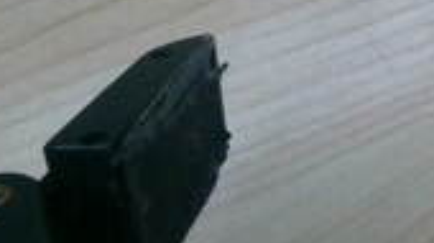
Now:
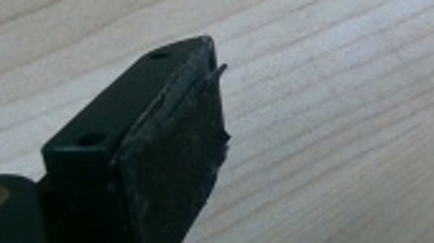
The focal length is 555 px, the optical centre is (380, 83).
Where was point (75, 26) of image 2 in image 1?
[176, 5]
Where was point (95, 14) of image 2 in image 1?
out of view
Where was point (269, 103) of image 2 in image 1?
[336, 75]
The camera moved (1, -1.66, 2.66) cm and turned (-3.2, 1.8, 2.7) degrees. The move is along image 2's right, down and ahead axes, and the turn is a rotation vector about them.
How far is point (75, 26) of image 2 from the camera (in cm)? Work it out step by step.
Match in image 1: (176, 5)
Lens distortion: small
With the camera's turn undone = (176, 5) rotated by (3.2, -1.8, -2.7) degrees = (150, -18)
Parallax in x = 150 - 75 = 75 px
Pixels from centre = 150 - 380 = -230 px
Depth = (focal length * move right - pixels from centre * move ahead) / parallax = (555 * 1 - (-230) * 2.66) / 75 = (555 - (-611.8)) / 75 = 1166.8 / 75 = 15.6 cm
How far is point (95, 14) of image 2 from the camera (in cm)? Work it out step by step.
Match in image 1: out of view, so can't triangulate
Estimated depth: about 15.3 cm
